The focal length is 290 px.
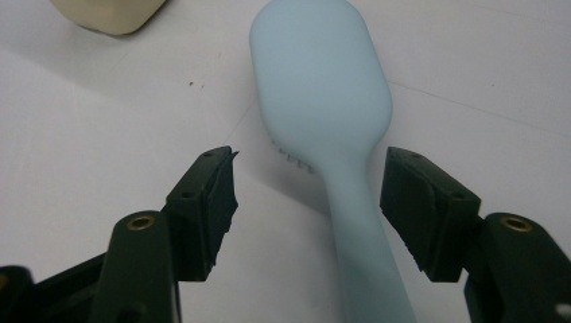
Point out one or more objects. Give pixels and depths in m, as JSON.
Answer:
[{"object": "handle", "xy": [361, 222], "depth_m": 0.114}]

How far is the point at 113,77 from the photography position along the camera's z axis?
8.74 inches

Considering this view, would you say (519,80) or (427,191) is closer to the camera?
(427,191)

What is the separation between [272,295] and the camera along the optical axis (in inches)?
5.79

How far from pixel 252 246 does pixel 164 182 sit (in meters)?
0.068

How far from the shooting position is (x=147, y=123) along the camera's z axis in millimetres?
200

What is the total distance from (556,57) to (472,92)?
0.224 feet

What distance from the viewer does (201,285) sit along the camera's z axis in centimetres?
15.1

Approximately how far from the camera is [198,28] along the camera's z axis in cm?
24.0

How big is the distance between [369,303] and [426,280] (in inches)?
2.56

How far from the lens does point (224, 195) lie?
0.283ft

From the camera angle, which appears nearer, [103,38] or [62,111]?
[62,111]

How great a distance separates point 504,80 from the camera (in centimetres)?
19.5

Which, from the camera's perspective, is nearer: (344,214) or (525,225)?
(525,225)

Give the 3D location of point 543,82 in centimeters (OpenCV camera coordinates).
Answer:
(17.0, -5.2, 19.2)

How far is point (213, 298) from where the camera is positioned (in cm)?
14.8

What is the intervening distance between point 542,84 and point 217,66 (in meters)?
0.222

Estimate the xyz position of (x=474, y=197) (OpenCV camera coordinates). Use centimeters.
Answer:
(4.6, 0.9, 7.1)
